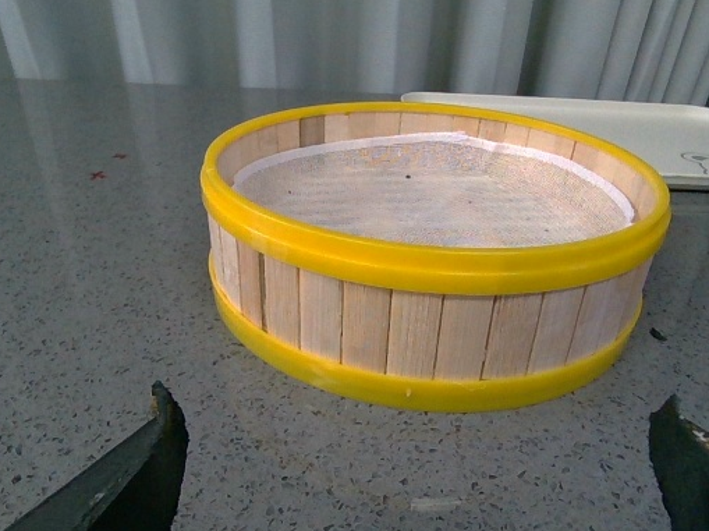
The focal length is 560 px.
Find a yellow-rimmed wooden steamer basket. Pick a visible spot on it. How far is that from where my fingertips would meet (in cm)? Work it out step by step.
Where the fingertips would meet: pixel (411, 429), depth ≈ 10.2 cm
Yellow-rimmed wooden steamer basket: pixel (421, 325), depth ≈ 19.2 cm
Ahead = object depth - fingertip depth = 19.2 - 10.2 = 9.0 cm
Right of the fingertips ≈ 1.1 cm
Down from the fingertips ≈ -1.7 cm
Total distance = sqrt(ahead^2 + right^2 + down^2) = sqrt(9.0^2 + 1.1^2 + (-1.7)^2) = 9.2 cm
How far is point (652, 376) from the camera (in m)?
0.24
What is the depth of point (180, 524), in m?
0.17
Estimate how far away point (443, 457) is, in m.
0.19
